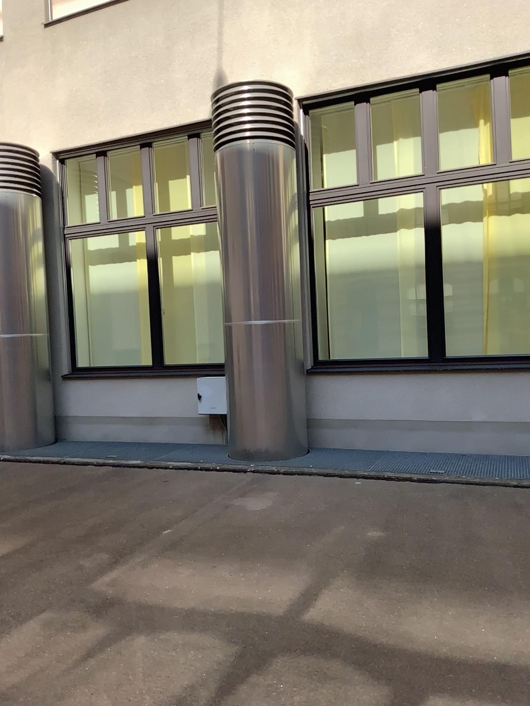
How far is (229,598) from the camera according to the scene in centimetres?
289

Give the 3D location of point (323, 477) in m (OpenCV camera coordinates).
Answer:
(0.47, 1.05, 4.90)

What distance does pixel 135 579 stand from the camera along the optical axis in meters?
3.16

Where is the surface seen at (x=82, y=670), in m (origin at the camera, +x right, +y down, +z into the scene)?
(-0.73, 1.28, 2.35)

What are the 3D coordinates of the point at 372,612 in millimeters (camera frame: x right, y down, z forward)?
(487, 1196, 2686)

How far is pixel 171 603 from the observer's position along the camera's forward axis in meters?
2.87

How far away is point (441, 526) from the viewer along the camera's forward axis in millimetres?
3662

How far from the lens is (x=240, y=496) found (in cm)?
452

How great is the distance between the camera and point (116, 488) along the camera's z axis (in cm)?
490

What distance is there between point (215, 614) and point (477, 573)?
53.4 inches

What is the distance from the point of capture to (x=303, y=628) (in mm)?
2576

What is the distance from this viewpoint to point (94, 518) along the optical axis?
13.7ft

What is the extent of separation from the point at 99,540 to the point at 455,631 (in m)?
2.25

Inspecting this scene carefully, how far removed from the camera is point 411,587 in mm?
2906
